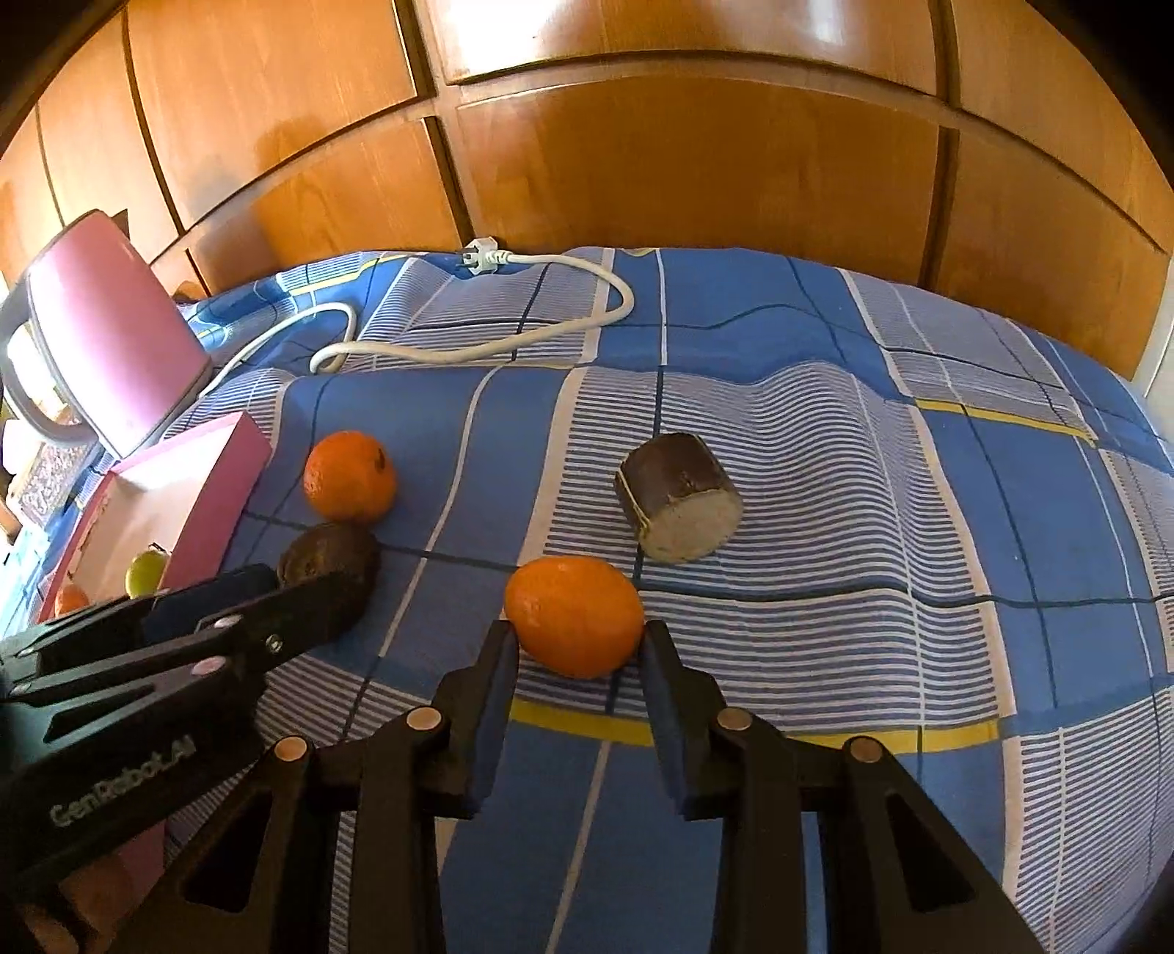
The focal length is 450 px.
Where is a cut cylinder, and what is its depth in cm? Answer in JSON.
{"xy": [679, 496], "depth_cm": 12.2}
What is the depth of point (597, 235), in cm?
30.2
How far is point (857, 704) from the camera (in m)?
0.098
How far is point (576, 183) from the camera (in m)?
0.270
